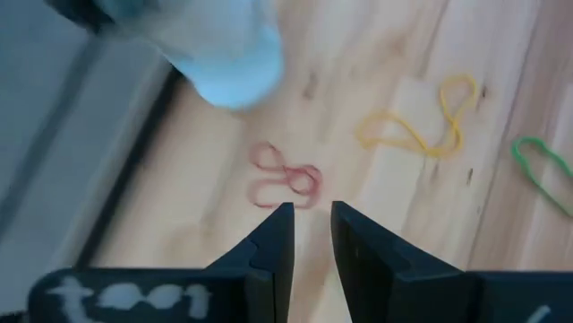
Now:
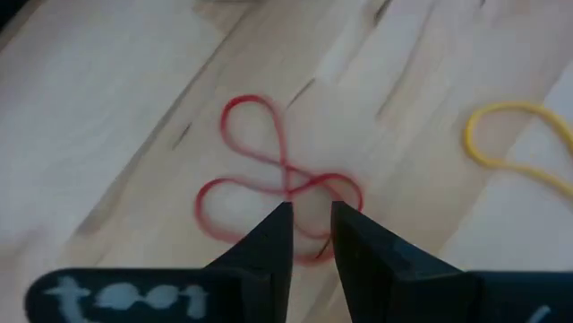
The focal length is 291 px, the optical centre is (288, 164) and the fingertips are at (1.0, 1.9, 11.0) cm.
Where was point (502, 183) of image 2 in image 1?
[381, 151]
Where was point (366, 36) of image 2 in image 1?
[305, 106]
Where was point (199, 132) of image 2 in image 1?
[242, 165]
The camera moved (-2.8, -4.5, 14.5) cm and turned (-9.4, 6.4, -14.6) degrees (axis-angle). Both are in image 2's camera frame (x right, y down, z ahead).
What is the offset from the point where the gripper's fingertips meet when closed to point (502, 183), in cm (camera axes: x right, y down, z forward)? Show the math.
Match in image 1: (381, 151)
Lens distortion: small
Without the rotation = (381, 151) rotated by (9.4, -6.4, 14.6) degrees = (354, 124)
Shift in x = 354 − 502 = -148 px
Pixels from centre = 354 − 288 = 66 px
Depth = (focal length × move right − pixels from centre × move ahead) ÷ shift = (291 × (-2.8) − 66 × 14.5) ÷ (-148) = (-814.8 − 957) ÷ (-148) = -1771.8 ÷ (-148) = 12.0 cm
Right of the camera ≈ 9.0 cm
Down from the camera ≈ 0.8 cm
From the fingertips = (right, down, depth) − fingertips = (9.0, 0.8, 12.0) − (1.0, 1.9, 11.0) = (8.0, -1.1, 1.0) cm
Between the fingers? no
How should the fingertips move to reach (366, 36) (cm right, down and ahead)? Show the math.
Match in image 1: (305, 106)
Lens distortion: small
Without the rotation = (305, 106) rotated by (9.4, -6.4, 14.6) degrees = (294, 57)
Shift in x = 294 − 366 = -72 px
Pixels from centre = 294 − 288 = 6 px
Depth = (focal length × move right − pixels from centre × move ahead) ÷ shift = (291 × (-2.8) − 6 × 14.5) ÷ (-72) = (-814.8 − 87) ÷ (-72) = -901.8 ÷ (-72) = 12.5 cm
Right of the camera = (x − centre x) × depth ÷ focal length = (366 − 288) × 12.5 ÷ 291 = 3.4 cm
Down from the camera = (y − centre y) × depth ÷ focal length = (36 − 164) × 12.5 ÷ 291 = -5.5 cm
From the fingertips = (right, down, depth) − fingertips = (3.4, -5.5, 12.5) − (1.0, 1.9, 11.0) = (2.4, -7.4, 1.5) cm
Between the fingers? no
